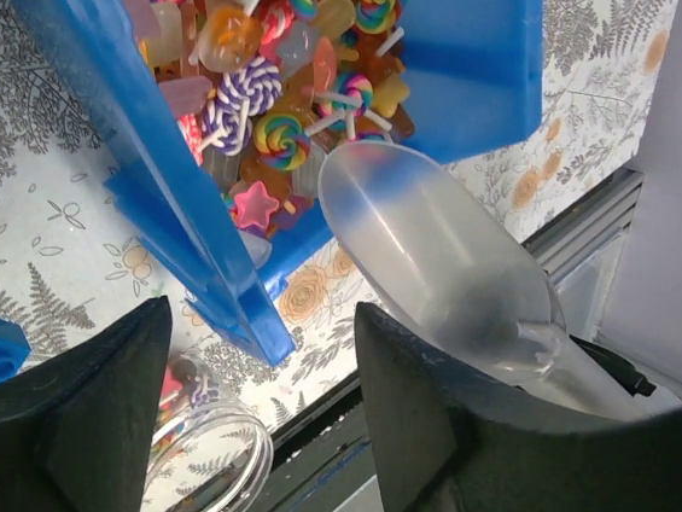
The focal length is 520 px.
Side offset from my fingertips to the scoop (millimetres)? 79 millimetres right or so.
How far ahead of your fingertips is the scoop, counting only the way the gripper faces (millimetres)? 38 millimetres ahead.
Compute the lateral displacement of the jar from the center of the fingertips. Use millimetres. Looks like 38 millimetres left.
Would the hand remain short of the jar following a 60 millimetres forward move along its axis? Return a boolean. False
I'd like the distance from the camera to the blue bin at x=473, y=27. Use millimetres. It's roughly 198 millimetres from the lens.
